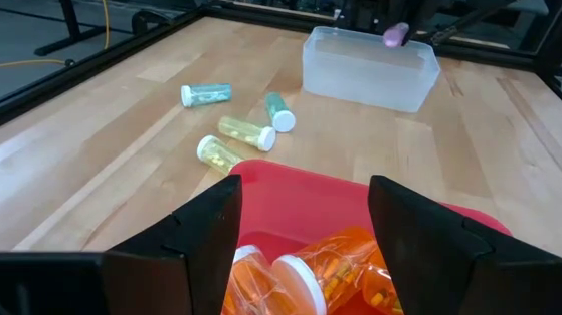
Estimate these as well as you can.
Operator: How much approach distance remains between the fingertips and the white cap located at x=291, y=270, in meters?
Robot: 0.054 meters
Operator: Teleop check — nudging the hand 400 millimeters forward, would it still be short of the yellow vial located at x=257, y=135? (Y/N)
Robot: N
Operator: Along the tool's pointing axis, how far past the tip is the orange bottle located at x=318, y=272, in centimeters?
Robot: 5.7 centimeters
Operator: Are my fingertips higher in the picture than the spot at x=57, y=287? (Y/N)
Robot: Y
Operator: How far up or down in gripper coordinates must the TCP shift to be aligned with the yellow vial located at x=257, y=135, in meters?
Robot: 0.060 meters down
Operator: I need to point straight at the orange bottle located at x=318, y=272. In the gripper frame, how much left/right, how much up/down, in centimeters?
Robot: 1.5 centimeters right and 8.4 centimeters down
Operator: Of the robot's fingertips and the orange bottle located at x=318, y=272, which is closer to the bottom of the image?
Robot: the orange bottle located at x=318, y=272
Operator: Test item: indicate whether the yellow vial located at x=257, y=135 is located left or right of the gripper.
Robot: left
